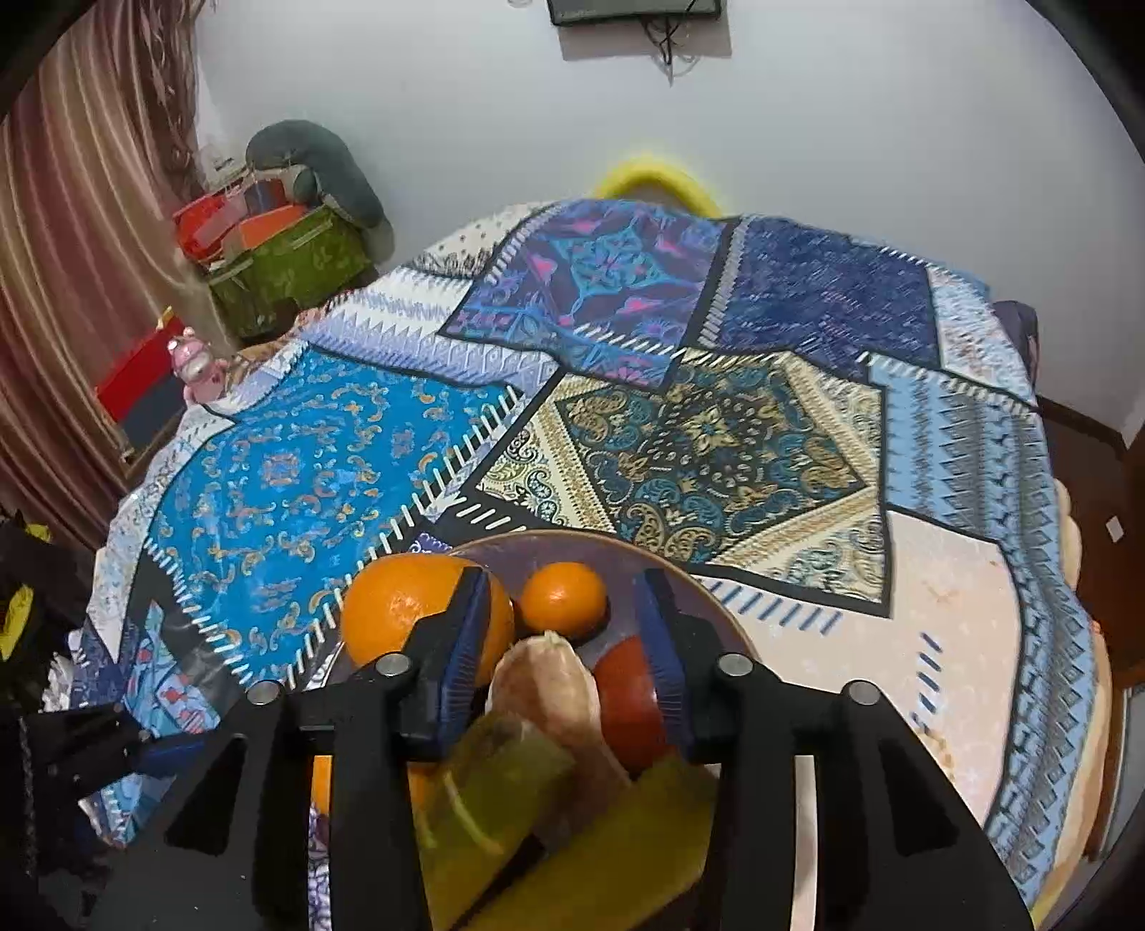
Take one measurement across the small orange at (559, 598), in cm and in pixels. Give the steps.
True size ≈ 3.4 cm
Edges: (522, 591), (607, 607)
Size in the image = sqrt((607 - 522)^2 + (607 - 591)^2) = 86 px
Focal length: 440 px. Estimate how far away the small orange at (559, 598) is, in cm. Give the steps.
Depth = focal length * true size / size in the image = 440 * 3.4 / 86 = 17.4 cm
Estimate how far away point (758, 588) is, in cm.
18.4
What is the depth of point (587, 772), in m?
0.111
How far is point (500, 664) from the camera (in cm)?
12.8
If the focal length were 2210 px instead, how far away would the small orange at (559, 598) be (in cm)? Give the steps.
Depth = focal length * true size / size in the image = 2210 * 3.4 / 86 = 87.4 cm
